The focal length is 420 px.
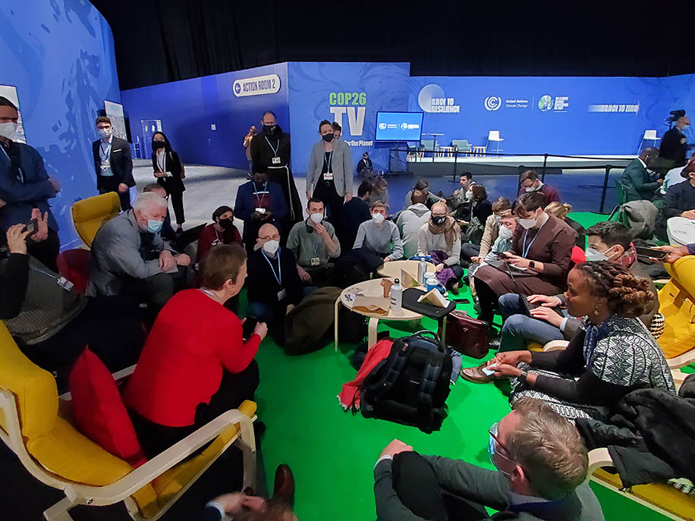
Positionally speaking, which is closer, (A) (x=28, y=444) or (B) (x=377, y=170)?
(A) (x=28, y=444)

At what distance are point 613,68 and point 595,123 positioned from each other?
2140mm

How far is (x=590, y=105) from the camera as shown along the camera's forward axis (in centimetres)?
1389

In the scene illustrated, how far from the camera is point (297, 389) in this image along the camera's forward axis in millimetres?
3067

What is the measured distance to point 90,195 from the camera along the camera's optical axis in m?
6.37

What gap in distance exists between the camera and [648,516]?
6.70 ft

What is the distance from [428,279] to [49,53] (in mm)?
5510

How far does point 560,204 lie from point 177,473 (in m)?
4.48

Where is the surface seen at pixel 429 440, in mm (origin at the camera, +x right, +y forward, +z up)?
(502, 2565, -1102)

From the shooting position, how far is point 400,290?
3.25 metres

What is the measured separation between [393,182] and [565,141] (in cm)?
739

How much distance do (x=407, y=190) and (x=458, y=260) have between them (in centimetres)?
546

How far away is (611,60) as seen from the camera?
12.3 metres

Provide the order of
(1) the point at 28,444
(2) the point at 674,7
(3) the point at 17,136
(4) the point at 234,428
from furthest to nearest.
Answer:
(2) the point at 674,7 → (3) the point at 17,136 → (4) the point at 234,428 → (1) the point at 28,444

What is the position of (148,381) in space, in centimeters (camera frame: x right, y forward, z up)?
(-87, 182, -52)

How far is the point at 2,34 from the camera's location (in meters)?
4.33

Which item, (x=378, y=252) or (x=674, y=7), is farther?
(x=674, y=7)

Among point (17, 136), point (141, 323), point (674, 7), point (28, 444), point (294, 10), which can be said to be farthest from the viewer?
point (674, 7)

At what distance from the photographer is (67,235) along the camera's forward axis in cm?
552

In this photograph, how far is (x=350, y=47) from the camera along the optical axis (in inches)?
408

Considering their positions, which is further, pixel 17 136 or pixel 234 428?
pixel 17 136

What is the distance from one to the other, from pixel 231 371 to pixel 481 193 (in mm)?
4531

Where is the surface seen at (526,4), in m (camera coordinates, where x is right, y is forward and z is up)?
(4.75, 11.15, 6.77)
